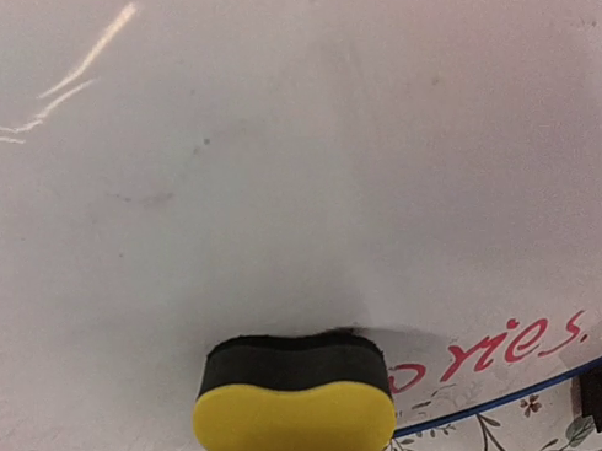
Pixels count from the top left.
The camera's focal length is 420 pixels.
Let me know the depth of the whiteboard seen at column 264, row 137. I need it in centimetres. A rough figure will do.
Estimated at 6 cm.
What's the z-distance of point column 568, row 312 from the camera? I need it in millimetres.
It's about 101 mm away.
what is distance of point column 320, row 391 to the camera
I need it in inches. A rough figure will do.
Point column 320, row 391 sits about 3 in away.
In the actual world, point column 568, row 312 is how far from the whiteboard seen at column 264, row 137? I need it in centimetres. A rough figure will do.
~10 cm
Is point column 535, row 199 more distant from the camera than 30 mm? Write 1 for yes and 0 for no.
1
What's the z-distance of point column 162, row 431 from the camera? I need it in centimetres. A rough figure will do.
11 cm.
